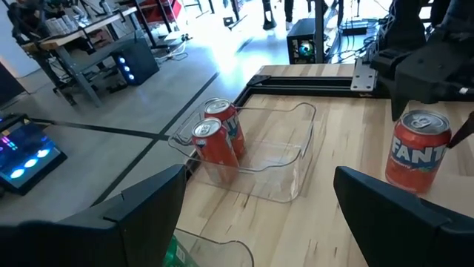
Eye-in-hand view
If a tracker's offset is estimated x minus true x (rightward positive), and it put the estimate on the red can at 422,132 when the truth was the green can at 173,256, is the offset positive or negative?
positive

Once the picture is rotated 180 degrees, which would have the smaller top-origin y pixel value, the green can at 173,256 or the red can at 422,132?
the green can

To put a marker next to the green can at 173,256 on the side farthest from the red can at 422,132, should it go on the right or left of the green can at 173,256 in the photo?
left

